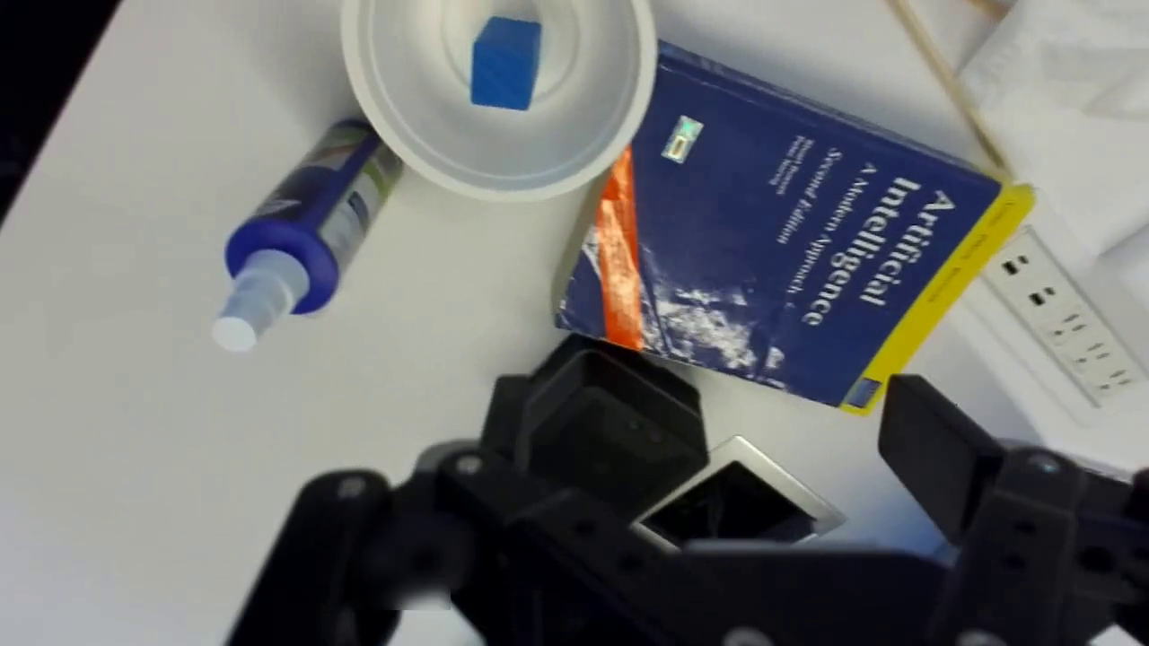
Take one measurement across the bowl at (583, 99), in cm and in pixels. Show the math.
True span ≈ 15.4 cm
Opposite edges: (358, 100), (648, 100)
Span in the image = 648 − 358 = 290 px
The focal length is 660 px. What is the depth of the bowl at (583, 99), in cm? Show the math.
Depth = focal length × true span ÷ span in the image = 660 × 15.4 ÷ 290 = 35.0 cm
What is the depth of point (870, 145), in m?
0.375
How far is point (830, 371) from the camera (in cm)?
46.1
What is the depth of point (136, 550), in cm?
67.8
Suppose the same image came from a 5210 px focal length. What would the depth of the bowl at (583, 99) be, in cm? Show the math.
Depth = focal length × true span ÷ span in the image = 5210 × 15.4 ÷ 290 = 276.7 cm
